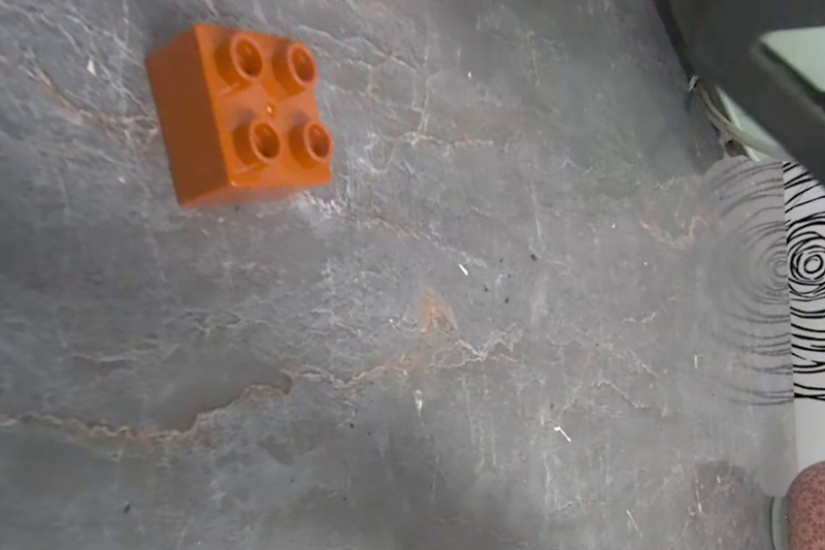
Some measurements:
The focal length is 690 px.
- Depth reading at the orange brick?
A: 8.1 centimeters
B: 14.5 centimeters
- B
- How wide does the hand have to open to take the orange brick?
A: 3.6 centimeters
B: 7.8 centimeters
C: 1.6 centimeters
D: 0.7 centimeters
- A
